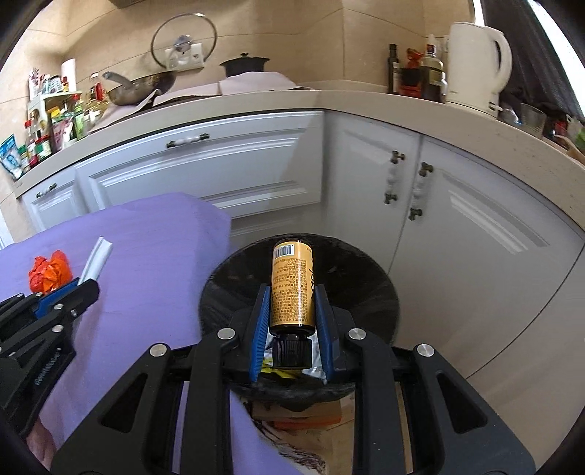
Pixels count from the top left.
Euclidean the yellow bottle near (291, 287)–the white cabinets near (457, 219): 13in
nearer to lens (the white cabinets near (457, 219) / the yellow bottle near (291, 287)): the yellow bottle
pixel (472, 244) distance to camera: 11in
pixel (357, 94) distance from viewpoint: 17in
farthest of pixel (361, 399) and pixel (165, 213): pixel (165, 213)
